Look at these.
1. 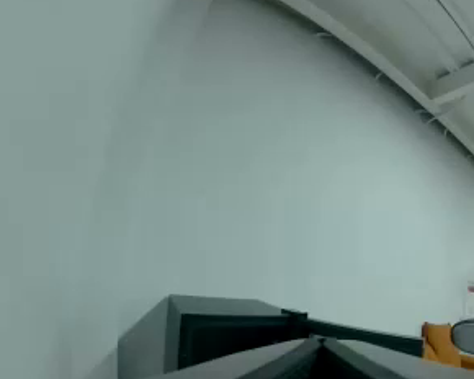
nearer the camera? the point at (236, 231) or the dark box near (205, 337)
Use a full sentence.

Weighing the point at (236, 231) against the dark box near (205, 337) for camera distance, the nearer is the dark box near (205, 337).

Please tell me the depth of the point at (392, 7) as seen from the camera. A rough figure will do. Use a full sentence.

The point at (392, 7) has a depth from the camera of 50 in.

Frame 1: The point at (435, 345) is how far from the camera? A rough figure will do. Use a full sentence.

The point at (435, 345) is at a depth of 47 in.

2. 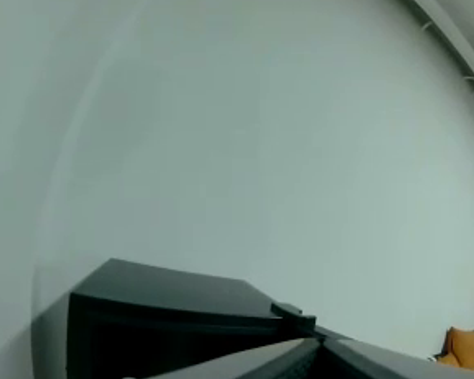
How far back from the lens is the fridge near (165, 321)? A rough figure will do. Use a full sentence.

Judging by eye, the fridge near (165, 321) is 13 in from the camera.

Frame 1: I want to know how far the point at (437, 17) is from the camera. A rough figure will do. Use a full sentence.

The z-distance from the camera to the point at (437, 17) is 46 in.

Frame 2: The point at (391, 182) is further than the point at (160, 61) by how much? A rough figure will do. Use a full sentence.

The difference in camera distance, the point at (391, 182) minus the point at (160, 61), is 9 in.

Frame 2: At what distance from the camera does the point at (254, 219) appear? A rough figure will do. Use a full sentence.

Relative to the camera, the point at (254, 219) sits at a depth of 30 in.

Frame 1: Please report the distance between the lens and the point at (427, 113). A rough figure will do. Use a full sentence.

Relative to the camera, the point at (427, 113) sits at a depth of 74 in.

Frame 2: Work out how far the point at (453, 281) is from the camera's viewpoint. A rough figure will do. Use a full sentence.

From where the picture was taken, the point at (453, 281) is about 42 in away.

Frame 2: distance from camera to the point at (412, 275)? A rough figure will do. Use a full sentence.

In camera coordinates, the point at (412, 275) has a depth of 38 in.

